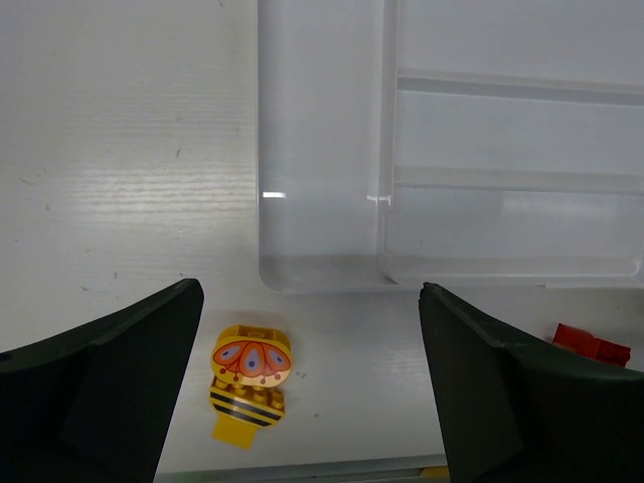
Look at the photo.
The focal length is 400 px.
**Question:** In gripper-forward terms, how far away is the small red lego at (578, 341) from the tips, in centimetres?
**Answer:** 7.5 centimeters

**Question:** Is the small red lego at (578, 341) rightward of where the gripper currently is? (Y/N)
**Answer:** Y

